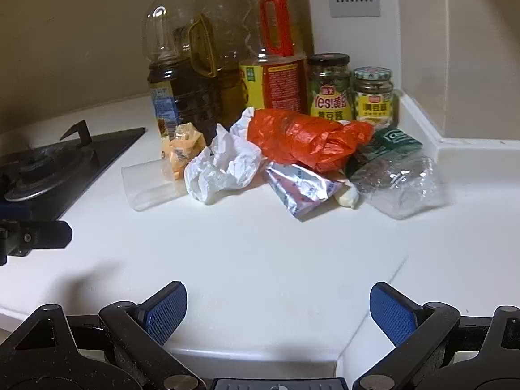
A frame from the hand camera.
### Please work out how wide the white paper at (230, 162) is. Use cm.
Somewhere near 9.4 centimeters.

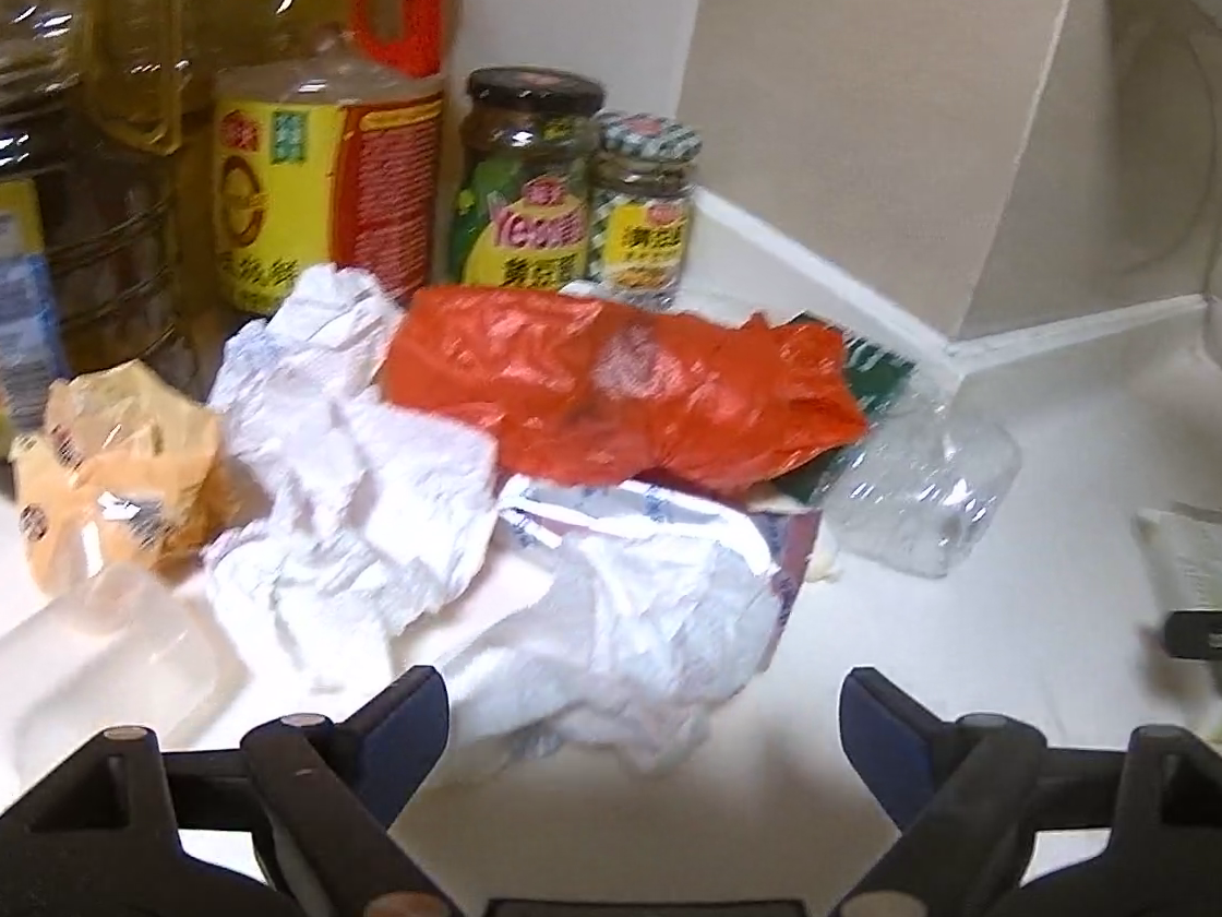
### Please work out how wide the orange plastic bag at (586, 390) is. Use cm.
Somewhere near 5.5 centimeters.

